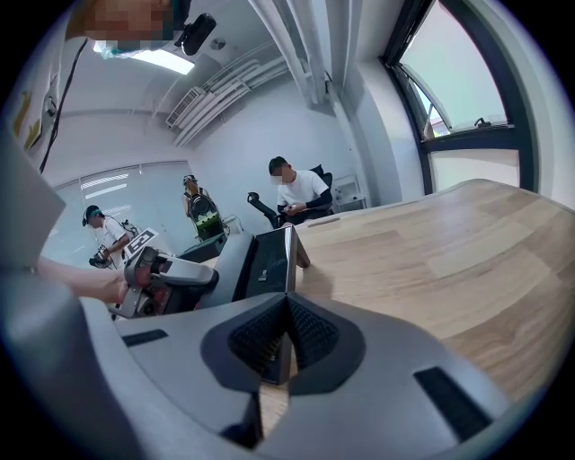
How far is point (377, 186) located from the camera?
64.63 inches

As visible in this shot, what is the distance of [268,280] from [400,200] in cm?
143.1

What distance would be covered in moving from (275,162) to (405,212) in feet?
3.513

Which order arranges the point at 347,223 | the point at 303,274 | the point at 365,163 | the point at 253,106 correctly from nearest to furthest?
the point at 303,274, the point at 347,223, the point at 365,163, the point at 253,106

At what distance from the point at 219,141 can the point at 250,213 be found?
1.642m

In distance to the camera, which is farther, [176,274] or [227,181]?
[227,181]

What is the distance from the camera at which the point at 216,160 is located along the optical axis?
251.8 cm

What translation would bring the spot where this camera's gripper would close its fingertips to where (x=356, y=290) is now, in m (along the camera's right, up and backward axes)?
(0.101, -0.033, -0.057)

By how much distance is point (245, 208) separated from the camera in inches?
108.71

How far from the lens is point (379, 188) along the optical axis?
1.585 metres

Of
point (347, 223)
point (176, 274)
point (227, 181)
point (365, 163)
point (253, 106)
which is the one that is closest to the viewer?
point (176, 274)

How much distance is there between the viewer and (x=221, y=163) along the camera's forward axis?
2.510m

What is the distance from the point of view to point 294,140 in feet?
6.616

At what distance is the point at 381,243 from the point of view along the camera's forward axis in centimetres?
23.1

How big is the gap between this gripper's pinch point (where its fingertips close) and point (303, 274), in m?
0.143

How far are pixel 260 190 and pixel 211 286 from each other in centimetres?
251.5

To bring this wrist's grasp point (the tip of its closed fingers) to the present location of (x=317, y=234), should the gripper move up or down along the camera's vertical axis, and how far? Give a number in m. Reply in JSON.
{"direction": "up", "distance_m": 0.035}

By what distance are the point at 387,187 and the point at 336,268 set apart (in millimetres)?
1554

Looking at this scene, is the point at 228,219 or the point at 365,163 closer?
the point at 365,163

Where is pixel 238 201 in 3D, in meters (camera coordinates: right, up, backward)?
(-1.018, 0.547, -2.742)

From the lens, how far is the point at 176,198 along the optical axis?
2208 millimetres

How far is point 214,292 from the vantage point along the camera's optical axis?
0.492 feet

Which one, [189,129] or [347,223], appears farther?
[189,129]

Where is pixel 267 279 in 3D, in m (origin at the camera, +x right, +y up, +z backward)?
(-0.023, -0.060, -0.151)

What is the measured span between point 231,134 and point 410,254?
3.057 meters

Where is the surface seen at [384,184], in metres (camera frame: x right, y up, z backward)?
(1.132, 0.498, -1.338)

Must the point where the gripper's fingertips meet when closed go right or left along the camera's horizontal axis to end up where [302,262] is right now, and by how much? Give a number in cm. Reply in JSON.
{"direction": "right", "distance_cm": 3.5}
